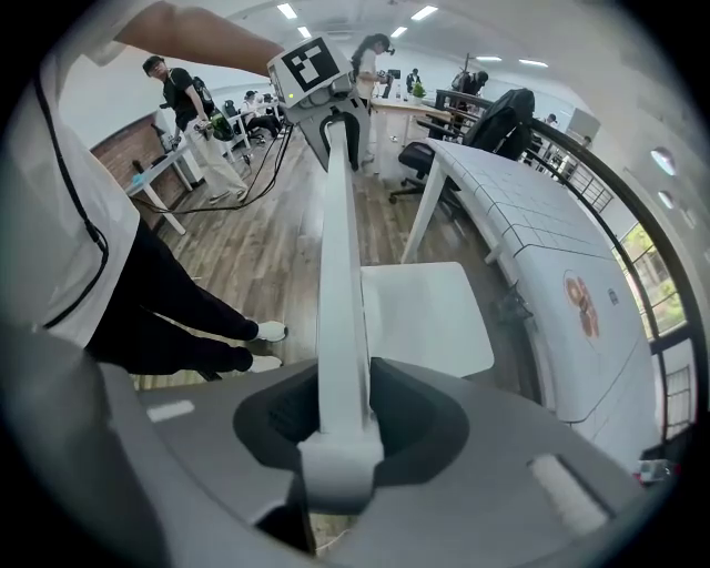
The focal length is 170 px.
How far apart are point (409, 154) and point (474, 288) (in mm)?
1097

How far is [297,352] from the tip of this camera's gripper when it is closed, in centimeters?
86.4

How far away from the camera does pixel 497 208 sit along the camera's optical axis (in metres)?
0.276

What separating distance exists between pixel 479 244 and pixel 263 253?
5.695 ft

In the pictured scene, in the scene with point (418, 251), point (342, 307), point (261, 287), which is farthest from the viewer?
point (418, 251)

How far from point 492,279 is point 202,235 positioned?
8.516 feet

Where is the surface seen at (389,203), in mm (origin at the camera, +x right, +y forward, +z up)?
(319, 1466, 700)

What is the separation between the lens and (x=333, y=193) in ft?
0.431

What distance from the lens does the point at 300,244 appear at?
3.971ft

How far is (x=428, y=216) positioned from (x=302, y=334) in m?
0.892

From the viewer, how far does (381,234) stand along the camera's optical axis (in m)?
1.258

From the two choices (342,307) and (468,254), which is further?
(468,254)

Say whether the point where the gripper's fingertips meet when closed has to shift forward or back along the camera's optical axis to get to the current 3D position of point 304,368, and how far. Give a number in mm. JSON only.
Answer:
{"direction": "back", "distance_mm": 29}

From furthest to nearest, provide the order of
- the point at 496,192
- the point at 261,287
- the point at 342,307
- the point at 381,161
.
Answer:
the point at 381,161, the point at 261,287, the point at 496,192, the point at 342,307

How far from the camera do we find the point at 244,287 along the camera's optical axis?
1.026 m

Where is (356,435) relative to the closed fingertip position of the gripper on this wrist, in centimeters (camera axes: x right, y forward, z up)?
(0.7, -4.8, -1.7)

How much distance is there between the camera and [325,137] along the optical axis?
207 millimetres

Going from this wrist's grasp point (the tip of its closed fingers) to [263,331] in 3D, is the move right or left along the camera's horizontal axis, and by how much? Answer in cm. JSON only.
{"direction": "left", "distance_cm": 48.3}

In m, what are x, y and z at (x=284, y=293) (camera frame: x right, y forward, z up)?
(-0.449, 1.010, -0.092)

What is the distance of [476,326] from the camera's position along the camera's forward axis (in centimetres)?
44.8

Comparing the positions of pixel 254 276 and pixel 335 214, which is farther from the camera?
pixel 254 276

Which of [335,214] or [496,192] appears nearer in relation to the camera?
[335,214]

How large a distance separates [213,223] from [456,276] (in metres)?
2.109

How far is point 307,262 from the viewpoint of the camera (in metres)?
1.128

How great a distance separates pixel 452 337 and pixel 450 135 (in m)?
1.134

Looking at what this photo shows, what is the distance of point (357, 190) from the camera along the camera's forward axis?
158.9cm

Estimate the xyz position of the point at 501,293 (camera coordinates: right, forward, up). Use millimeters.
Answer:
(1053, 981, -106)
